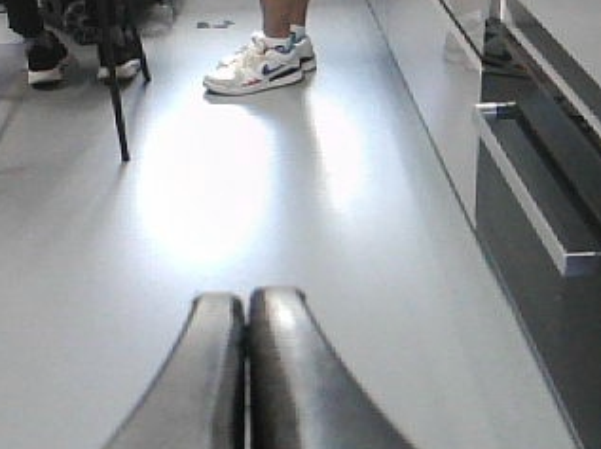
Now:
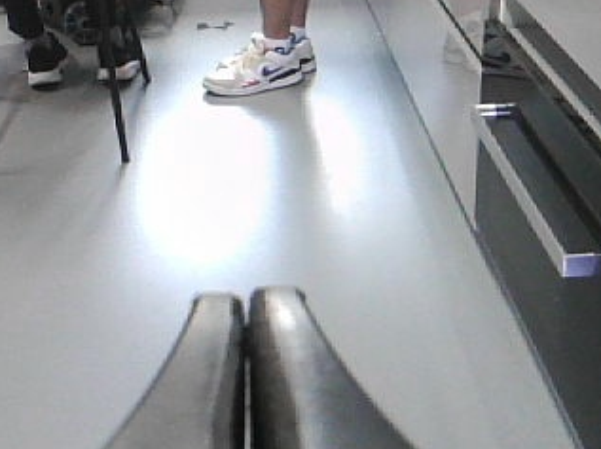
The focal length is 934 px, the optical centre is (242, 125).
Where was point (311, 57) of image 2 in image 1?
[312, 56]
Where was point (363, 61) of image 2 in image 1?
[363, 60]
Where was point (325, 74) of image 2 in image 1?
[325, 73]
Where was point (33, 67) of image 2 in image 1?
[33, 66]
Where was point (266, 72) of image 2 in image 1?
[266, 71]
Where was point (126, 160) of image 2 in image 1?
[126, 158]
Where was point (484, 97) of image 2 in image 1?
[484, 96]
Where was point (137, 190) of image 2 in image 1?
[137, 189]
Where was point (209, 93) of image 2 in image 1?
[209, 92]
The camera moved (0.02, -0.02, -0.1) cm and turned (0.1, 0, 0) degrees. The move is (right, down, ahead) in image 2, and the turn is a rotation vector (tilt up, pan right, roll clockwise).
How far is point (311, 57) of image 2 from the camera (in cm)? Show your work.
In image 1: (312, 56)
Lens distortion: small
Corrected for the turn = (312, 56) rotated by (-0.1, 0, 0) degrees = (312, 58)
Shift in x = 312 - 311 = 1 px, too small to triangulate
Depth ~ 268.2 cm
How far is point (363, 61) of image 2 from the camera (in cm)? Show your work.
In image 1: (363, 60)
Lens distortion: small
Corrected for the turn = (363, 60) rotated by (-0.1, 0, 0) degrees = (363, 62)
Shift in y = 62 - 61 = 1 px, too small to triangulate
Depth ~ 272.1 cm
